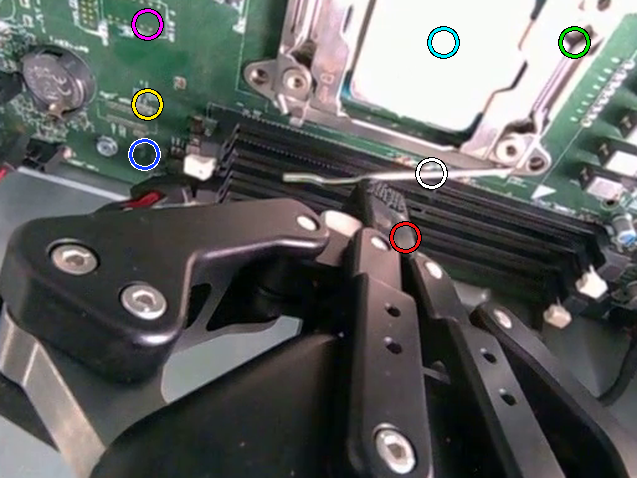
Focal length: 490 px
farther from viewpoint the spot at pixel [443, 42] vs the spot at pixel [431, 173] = The spot at pixel [431, 173]
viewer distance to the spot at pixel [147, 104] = 17 cm
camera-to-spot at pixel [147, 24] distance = 15 cm
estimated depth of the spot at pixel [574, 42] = 13 cm
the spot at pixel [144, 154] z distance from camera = 19 cm
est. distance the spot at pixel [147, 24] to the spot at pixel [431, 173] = 10 cm
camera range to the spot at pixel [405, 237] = 13 cm
